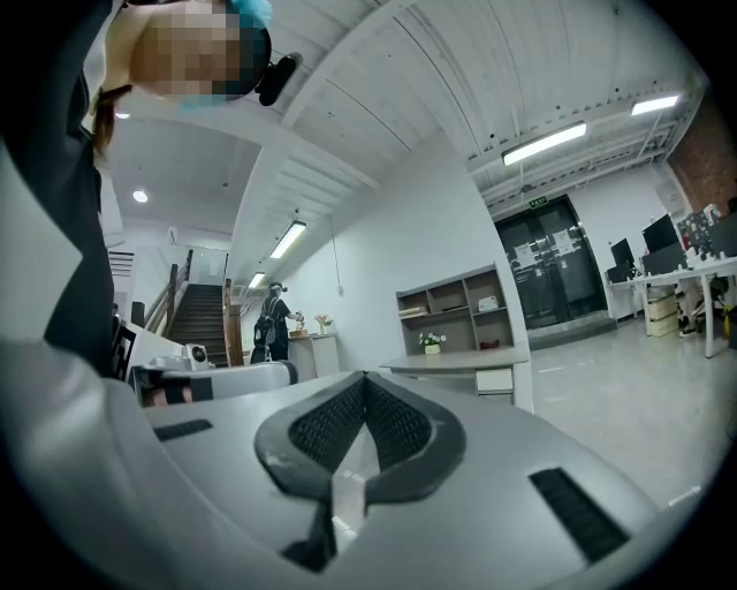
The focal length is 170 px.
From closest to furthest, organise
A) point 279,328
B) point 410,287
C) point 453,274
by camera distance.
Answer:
1. point 453,274
2. point 410,287
3. point 279,328

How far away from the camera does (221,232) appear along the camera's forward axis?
3542 millimetres

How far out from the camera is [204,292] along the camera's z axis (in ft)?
12.33

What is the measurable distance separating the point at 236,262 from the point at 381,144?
357.4 cm

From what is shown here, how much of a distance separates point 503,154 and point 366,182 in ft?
5.56

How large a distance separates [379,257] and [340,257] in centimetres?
77.6

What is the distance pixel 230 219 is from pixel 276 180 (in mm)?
2316

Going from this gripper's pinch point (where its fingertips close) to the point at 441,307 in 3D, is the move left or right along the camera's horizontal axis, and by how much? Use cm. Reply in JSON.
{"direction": "right", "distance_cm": 68.0}

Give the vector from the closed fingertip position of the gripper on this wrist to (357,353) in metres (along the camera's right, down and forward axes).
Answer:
(-0.118, 0.788, 2.133)

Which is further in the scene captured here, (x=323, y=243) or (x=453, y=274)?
(x=323, y=243)

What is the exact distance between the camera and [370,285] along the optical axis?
7.050 feet

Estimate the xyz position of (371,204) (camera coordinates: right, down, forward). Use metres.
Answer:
(0.059, -1.140, 2.191)

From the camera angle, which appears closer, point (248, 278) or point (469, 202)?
point (469, 202)

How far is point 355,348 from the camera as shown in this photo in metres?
2.27

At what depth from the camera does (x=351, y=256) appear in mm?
2411

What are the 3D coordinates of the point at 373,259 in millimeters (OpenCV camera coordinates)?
(83, -372, 2125)

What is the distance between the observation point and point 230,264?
10.763ft

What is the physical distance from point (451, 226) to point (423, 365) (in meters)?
1.23

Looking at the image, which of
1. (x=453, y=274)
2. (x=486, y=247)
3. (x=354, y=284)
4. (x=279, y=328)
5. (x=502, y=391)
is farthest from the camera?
(x=354, y=284)

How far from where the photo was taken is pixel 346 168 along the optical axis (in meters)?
1.75

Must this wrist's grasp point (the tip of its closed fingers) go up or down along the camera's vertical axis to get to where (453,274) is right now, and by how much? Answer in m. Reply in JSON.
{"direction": "up", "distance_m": 0.188}

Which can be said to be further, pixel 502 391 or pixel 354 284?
pixel 354 284

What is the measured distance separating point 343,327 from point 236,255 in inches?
105.39

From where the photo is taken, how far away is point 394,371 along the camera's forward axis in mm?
1300

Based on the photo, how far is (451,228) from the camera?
1465mm

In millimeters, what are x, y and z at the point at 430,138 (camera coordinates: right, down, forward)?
(738, -1767, 1598)

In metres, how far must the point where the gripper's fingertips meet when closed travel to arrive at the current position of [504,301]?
1.39
